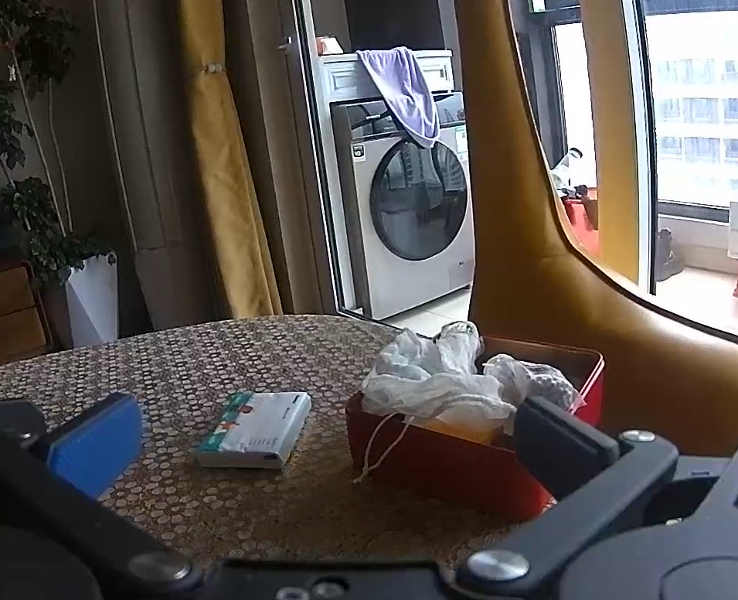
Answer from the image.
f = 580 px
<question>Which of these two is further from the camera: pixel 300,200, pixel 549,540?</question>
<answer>Pixel 300,200.</answer>
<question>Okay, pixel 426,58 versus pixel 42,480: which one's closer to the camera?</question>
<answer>Pixel 42,480.</answer>
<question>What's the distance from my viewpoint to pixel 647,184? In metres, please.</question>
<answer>0.97 m.</answer>
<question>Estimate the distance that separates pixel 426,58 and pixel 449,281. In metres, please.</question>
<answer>0.90 m.</answer>
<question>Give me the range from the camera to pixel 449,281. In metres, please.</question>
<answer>2.34 m.</answer>
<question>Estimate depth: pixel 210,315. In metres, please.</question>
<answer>2.02 m.</answer>
